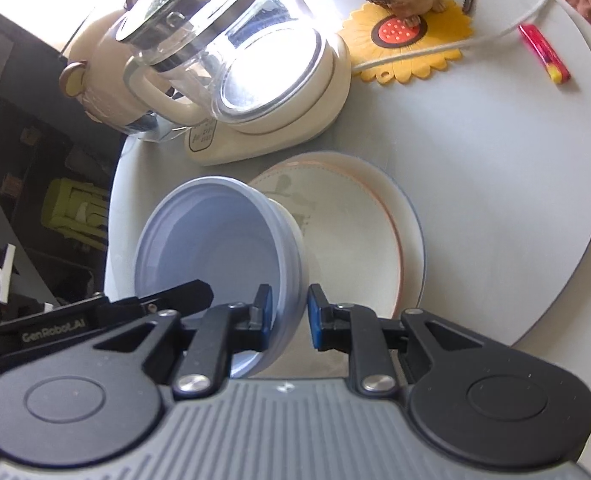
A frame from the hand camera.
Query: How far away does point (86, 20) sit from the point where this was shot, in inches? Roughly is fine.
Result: 36 inches
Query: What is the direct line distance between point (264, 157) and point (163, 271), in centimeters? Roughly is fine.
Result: 21 centimeters
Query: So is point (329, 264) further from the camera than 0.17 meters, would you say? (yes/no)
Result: yes
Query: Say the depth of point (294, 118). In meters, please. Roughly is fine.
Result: 0.29 meters
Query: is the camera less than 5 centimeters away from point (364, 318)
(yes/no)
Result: no
